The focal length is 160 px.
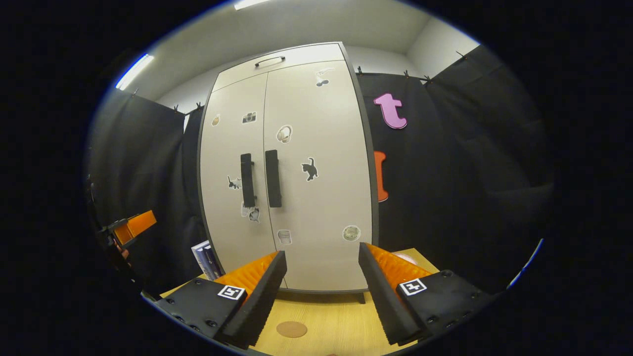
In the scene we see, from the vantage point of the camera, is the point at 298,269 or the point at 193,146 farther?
the point at 193,146

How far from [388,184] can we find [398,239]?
0.408 metres

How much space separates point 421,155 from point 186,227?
170.6 cm

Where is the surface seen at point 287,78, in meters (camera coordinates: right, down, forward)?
(-0.092, -0.357, 0.380)

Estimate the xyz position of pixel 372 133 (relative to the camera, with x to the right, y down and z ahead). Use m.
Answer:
(0.312, -0.311, 0.822)

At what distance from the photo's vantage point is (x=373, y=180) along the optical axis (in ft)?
1.151

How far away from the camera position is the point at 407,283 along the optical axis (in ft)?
0.207

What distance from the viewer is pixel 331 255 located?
375mm

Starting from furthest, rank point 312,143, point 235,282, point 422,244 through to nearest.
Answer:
1. point 422,244
2. point 312,143
3. point 235,282

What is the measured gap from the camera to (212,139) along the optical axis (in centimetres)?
41.6

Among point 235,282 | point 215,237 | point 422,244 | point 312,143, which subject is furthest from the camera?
point 422,244

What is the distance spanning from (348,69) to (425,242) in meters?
1.126

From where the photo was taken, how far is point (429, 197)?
2.550ft

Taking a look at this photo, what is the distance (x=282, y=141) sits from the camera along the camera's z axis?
0.379 m

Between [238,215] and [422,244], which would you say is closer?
[238,215]

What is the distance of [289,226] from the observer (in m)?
0.384

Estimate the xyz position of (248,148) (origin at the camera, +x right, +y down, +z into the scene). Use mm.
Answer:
(-186, -103, 394)

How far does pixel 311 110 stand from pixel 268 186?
9.47 inches

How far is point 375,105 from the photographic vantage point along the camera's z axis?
0.819 metres

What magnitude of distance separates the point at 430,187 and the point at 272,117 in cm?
92.4

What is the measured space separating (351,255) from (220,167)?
470 millimetres

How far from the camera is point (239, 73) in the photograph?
1.341 ft

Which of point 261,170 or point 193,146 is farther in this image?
point 193,146
